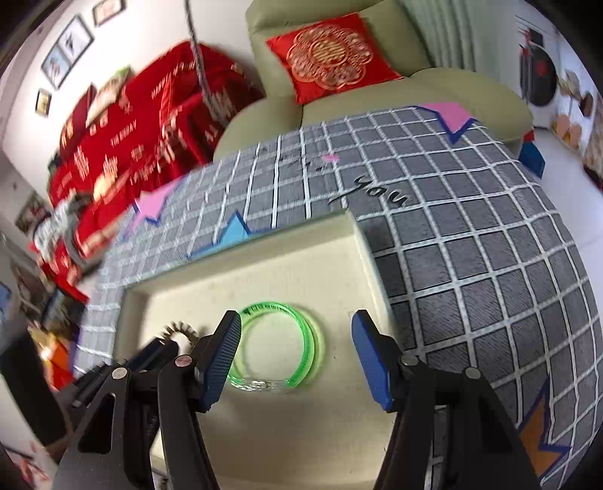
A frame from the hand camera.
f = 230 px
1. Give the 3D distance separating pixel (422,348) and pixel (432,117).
33.9 cm
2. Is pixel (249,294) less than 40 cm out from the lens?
yes
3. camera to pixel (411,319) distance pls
15.2 cm
